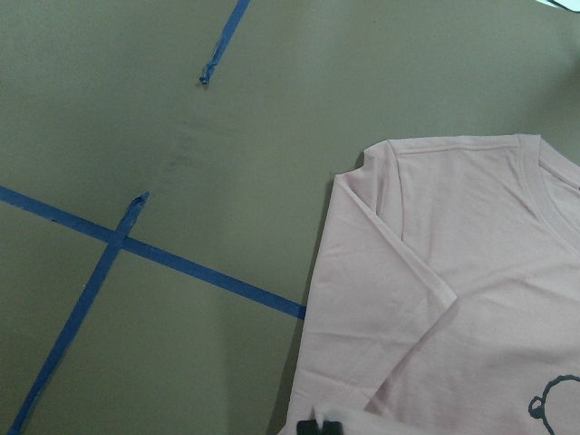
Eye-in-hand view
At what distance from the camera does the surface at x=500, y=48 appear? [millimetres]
431
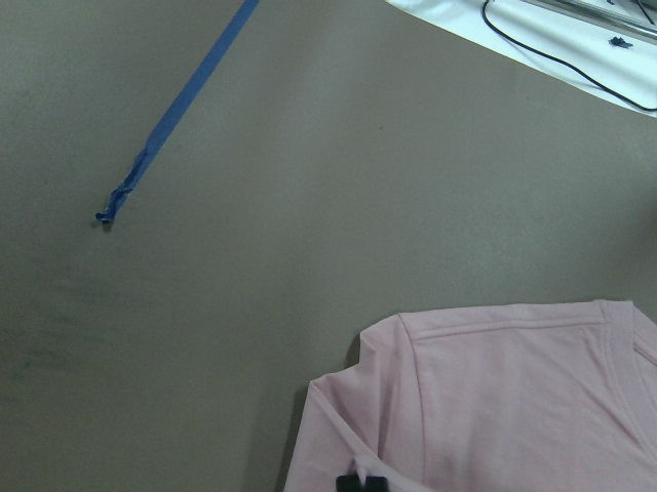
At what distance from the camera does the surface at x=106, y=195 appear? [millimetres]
264
